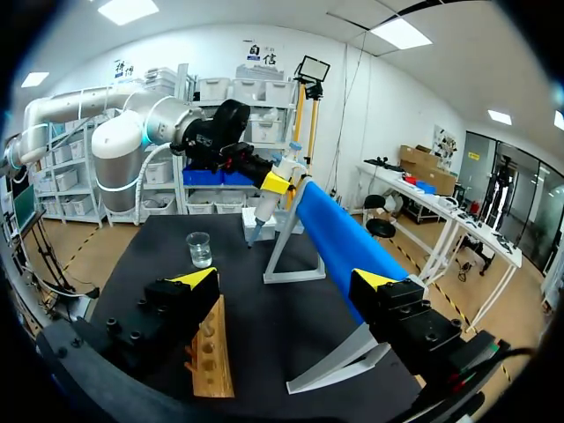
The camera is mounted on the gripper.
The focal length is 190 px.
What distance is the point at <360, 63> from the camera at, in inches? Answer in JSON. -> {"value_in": 80.1}
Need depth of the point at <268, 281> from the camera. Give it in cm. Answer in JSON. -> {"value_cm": 43.9}
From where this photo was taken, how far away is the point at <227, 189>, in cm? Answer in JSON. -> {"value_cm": 220.5}
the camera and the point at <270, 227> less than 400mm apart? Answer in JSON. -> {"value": false}
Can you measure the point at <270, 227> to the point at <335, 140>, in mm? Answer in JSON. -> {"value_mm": 2212}
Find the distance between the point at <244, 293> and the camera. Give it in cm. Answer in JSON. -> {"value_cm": 40.3}
